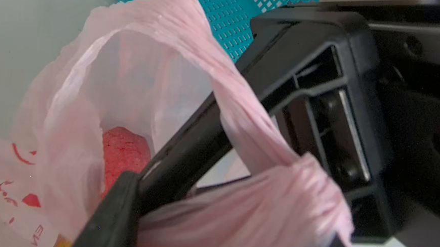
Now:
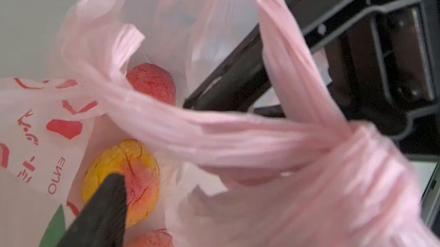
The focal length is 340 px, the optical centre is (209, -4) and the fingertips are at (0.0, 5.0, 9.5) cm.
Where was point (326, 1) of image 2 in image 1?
[267, 77]
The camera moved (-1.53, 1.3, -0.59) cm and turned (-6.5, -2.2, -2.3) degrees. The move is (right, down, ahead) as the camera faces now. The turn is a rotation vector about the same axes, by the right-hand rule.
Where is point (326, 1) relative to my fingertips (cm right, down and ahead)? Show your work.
Match in image 1: (267, 77)
Lens distortion: small, but non-square pixels can throw off triangulation
Estimated depth ≈ 10.2 cm
Right of the camera = (x − centre x) × depth ÷ focal length = (326 − 209) × 10.2 ÷ 340 = 3.5 cm
Down from the camera = (y − centre y) × depth ÷ focal length = (1 − (-4)) × 10.2 ÷ 340 = 0.1 cm
From the fingertips = (right, down, depth) − fingertips = (3.5, 0.1, 10.2) − (0.0, 5.0, 9.5) = (3.5, -4.9, 0.7) cm
Between the fingers? no
